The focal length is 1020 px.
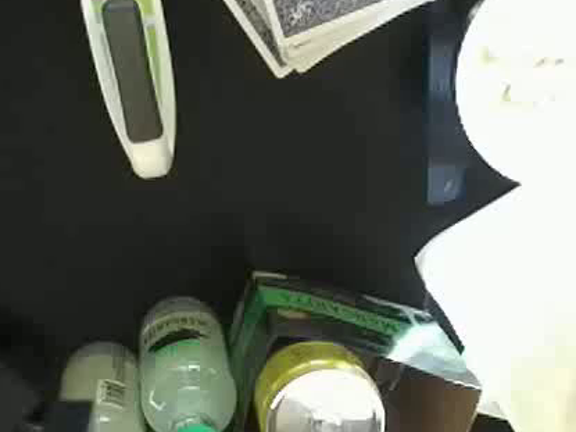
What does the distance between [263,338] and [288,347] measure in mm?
21

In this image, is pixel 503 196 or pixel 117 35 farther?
pixel 503 196

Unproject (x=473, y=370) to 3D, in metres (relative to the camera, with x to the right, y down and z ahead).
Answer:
(0.111, 0.094, 0.622)

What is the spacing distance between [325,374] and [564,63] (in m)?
0.216

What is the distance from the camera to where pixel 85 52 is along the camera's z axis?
0.547 metres

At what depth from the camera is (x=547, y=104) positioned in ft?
1.893

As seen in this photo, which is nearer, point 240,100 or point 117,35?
point 117,35

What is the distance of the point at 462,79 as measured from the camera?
1.845ft

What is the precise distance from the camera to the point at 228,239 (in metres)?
0.584

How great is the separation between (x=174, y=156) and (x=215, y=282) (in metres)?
0.083

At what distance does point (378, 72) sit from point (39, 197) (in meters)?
0.199

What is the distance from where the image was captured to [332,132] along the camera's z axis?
57.7 cm

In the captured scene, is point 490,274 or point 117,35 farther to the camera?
point 490,274

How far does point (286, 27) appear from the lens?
546mm

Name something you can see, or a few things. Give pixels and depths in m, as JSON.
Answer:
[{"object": "carton holder", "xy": [353, 370], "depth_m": 0.503}]

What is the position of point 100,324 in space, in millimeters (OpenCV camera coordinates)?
(-110, 63, 587)

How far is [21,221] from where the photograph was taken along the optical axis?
1.857 feet

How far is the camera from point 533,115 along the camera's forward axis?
1.895 ft
